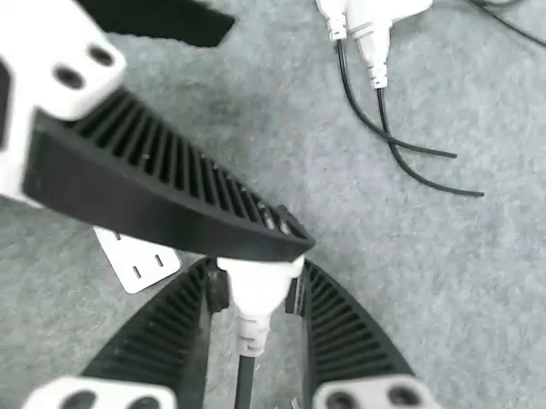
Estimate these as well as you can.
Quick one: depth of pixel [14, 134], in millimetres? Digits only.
66
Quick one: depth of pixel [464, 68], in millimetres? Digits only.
296
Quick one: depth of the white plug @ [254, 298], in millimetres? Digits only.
118
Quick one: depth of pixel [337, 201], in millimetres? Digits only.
263
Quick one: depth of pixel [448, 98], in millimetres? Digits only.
291
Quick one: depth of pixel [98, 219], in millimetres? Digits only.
73
